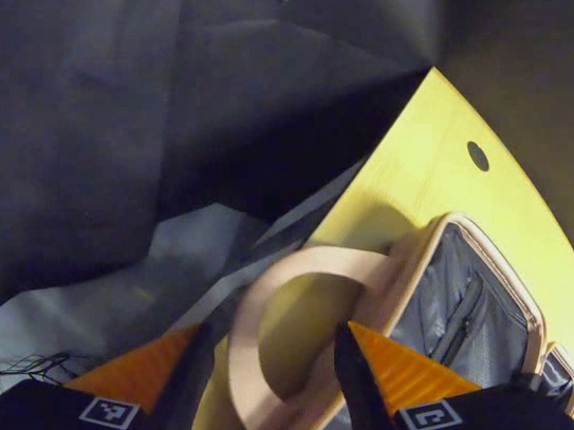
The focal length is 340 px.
The surface at (253, 154) and the surface at (288, 330): which one is nearer to the camera?
The surface at (288, 330) is nearer.
The surface at (521, 26) and the surface at (297, 161): which one is nearer to the camera?
The surface at (521, 26) is nearer.
The surface at (118, 114) and the surface at (431, 26): which one is nearer to the camera?
The surface at (118, 114) is nearer.
Tell me how far into the scene the surface at (430, 162) sits, measured from the camera. No need to be exact.
About 0.37 meters.
